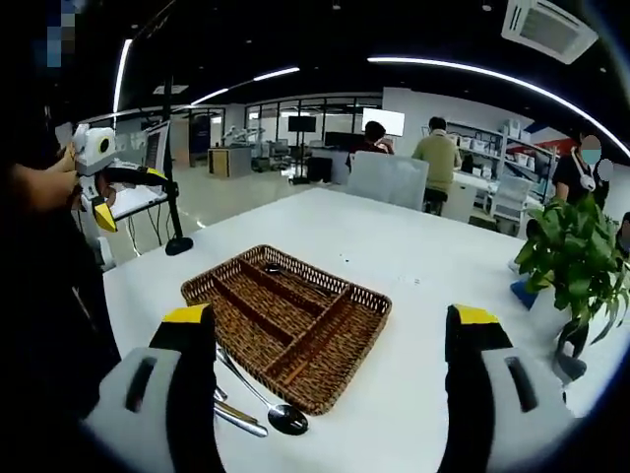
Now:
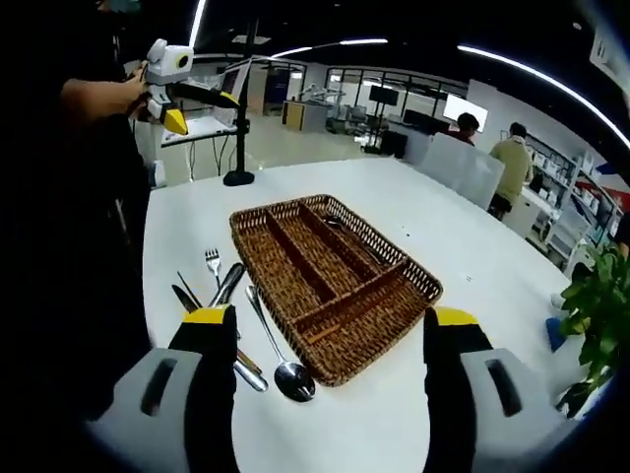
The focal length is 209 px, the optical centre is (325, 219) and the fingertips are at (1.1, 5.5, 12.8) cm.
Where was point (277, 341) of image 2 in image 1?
[259, 391]
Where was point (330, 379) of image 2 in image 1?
[315, 409]
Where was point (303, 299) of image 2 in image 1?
[267, 347]
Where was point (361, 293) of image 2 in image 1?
[316, 328]
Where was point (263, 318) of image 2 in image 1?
[239, 374]
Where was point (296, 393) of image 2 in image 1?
[291, 428]
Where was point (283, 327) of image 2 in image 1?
[259, 377]
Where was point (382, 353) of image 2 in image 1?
[351, 374]
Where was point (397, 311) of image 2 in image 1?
[355, 334]
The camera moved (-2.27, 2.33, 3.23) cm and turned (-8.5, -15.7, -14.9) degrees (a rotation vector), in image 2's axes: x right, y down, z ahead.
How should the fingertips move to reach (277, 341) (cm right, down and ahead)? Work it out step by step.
In image 1: (259, 391)
Lens distortion: too large to triangulate
Estimated depth ≈ 24.7 cm
Right of the camera ≈ -6.6 cm
Down from the camera ≈ 16.9 cm
Offset = (right, down, depth) - fingertips = (-6.6, 16.9, 24.7) - (1.1, 5.5, 12.8) = (-7.7, 11.4, 11.9) cm
Between the fingers? no
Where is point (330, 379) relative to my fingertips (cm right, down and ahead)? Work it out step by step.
In image 1: (315, 409)
Lens distortion: too large to triangulate
Estimated depth ≈ 17.8 cm
Right of the camera ≈ 0.5 cm
Down from the camera ≈ 17.5 cm
Offset = (right, down, depth) - fingertips = (0.5, 17.5, 17.8) - (1.1, 5.5, 12.8) = (-0.6, 12.0, 5.0) cm
Between the fingers? no
